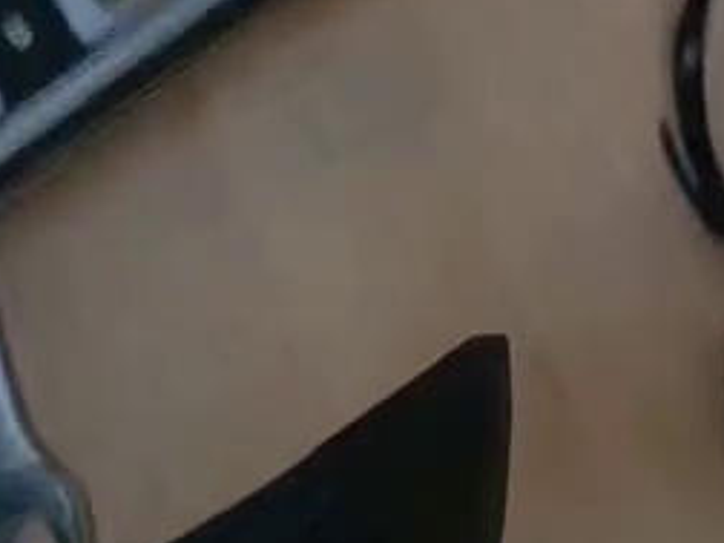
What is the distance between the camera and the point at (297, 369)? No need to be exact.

approximately 8 inches

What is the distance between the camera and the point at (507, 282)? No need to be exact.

approximately 7 inches

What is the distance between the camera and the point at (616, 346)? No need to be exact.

approximately 7 inches

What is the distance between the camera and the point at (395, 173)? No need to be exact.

approximately 8 inches

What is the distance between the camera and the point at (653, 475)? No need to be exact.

approximately 7 inches

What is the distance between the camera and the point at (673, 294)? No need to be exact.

approximately 7 inches

